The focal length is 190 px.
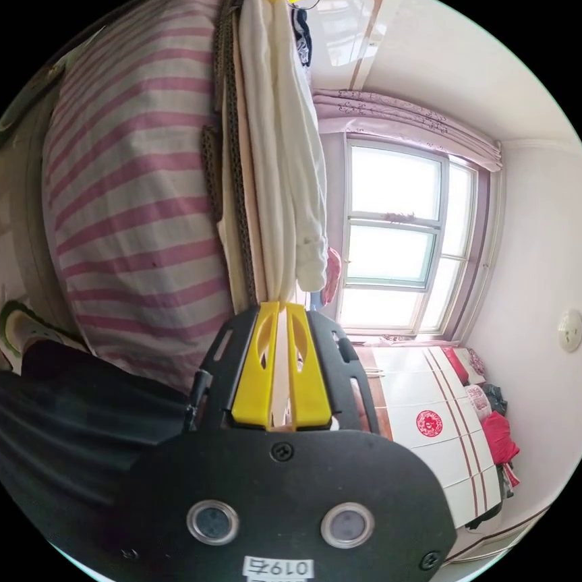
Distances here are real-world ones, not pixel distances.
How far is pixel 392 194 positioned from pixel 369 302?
187.8 centimetres

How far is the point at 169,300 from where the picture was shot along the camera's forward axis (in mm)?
206

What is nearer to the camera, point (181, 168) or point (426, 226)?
point (181, 168)

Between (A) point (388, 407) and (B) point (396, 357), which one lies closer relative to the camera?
(A) point (388, 407)

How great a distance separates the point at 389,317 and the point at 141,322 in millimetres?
3899

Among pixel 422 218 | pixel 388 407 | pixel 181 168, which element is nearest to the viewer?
pixel 181 168

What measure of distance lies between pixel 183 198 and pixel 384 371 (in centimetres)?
306.9

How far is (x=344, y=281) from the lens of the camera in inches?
119.40

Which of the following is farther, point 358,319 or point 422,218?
point 358,319

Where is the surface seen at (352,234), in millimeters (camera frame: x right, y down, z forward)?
(966, -899, 2859)

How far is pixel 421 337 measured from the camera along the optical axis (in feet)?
10.723

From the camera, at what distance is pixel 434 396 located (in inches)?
77.75

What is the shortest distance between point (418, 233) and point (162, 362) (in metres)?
3.605

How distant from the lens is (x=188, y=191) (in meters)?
0.173

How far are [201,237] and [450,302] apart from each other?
4.273 metres

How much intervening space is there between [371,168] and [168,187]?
3.125 meters

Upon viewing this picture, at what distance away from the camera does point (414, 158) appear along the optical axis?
7.350 ft

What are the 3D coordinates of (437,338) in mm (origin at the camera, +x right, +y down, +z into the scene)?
(3038, 898, 3183)

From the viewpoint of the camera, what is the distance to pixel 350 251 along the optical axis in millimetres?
2978

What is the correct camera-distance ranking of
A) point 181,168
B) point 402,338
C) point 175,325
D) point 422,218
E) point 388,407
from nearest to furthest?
point 181,168 < point 175,325 < point 388,407 < point 422,218 < point 402,338

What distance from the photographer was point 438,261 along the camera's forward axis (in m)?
2.763

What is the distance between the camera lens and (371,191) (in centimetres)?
254.8

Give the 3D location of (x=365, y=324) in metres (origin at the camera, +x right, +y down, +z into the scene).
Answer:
(1.466, 0.638, 3.540)
